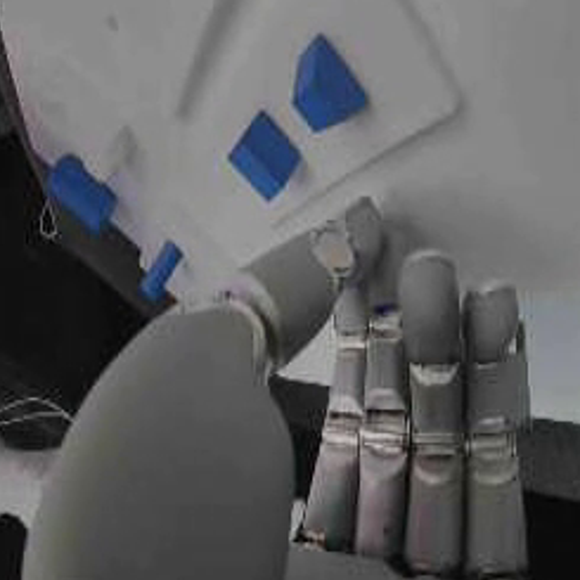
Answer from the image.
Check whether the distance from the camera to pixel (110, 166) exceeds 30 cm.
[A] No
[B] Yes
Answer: A
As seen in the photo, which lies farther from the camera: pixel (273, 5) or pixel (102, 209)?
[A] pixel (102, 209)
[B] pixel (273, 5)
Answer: A
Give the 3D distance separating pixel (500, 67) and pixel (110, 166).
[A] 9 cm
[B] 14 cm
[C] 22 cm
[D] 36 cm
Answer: C
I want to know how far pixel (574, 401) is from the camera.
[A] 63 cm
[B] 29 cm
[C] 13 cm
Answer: C
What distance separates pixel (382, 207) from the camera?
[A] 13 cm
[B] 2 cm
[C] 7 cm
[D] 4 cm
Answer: A
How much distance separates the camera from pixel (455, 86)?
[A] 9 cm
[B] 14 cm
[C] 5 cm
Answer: A
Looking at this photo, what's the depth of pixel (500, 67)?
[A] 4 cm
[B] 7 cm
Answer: B
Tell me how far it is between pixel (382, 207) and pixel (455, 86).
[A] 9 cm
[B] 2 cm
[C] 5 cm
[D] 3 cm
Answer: C
